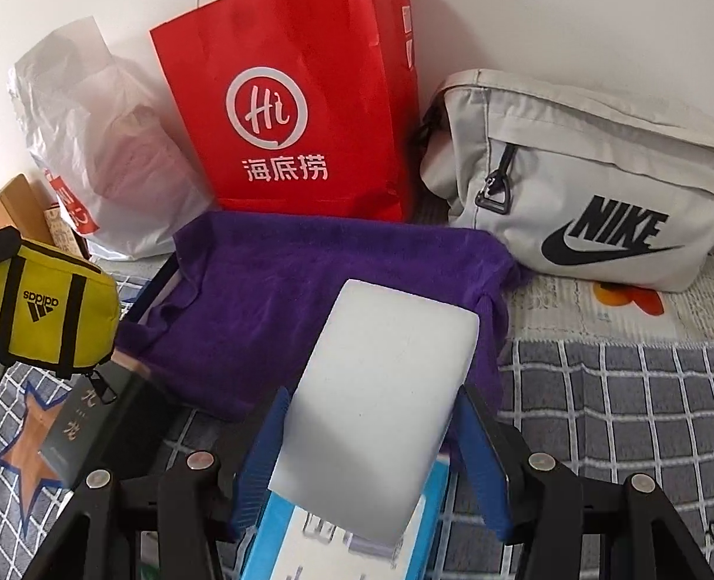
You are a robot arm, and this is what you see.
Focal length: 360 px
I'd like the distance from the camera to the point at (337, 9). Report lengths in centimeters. 21.4
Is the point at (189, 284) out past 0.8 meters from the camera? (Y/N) N
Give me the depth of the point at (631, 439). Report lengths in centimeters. 19.6
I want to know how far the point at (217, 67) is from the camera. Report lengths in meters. 0.270
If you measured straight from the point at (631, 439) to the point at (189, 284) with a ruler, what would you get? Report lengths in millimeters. 442
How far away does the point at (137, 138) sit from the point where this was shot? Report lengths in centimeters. 33.7
